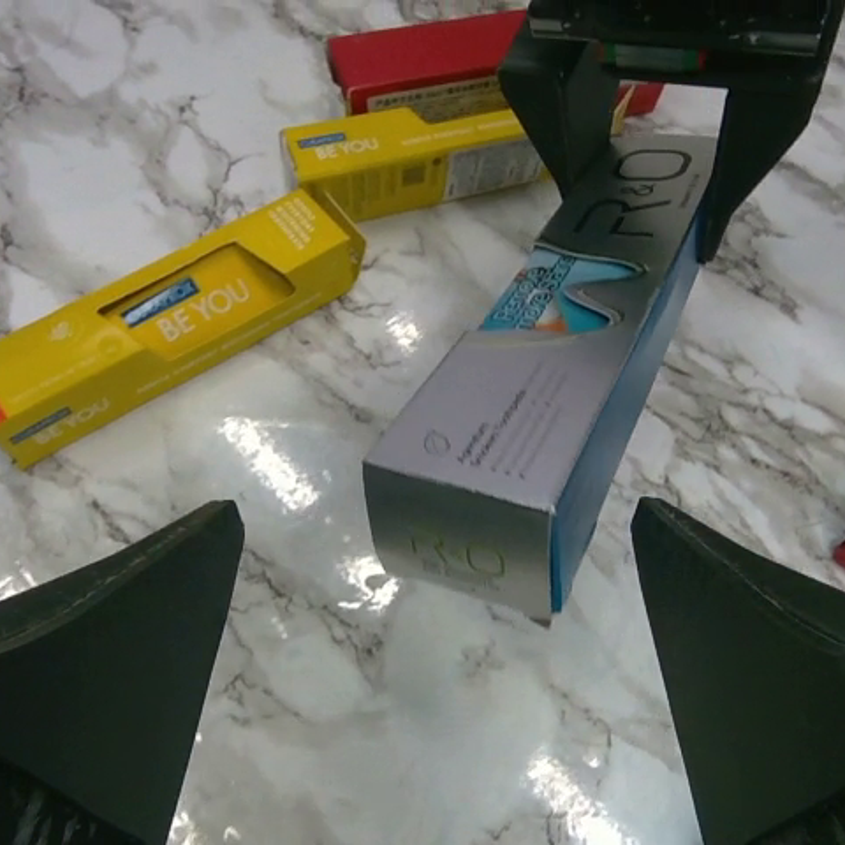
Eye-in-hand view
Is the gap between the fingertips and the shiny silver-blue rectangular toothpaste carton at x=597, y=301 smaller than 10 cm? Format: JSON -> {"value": true}
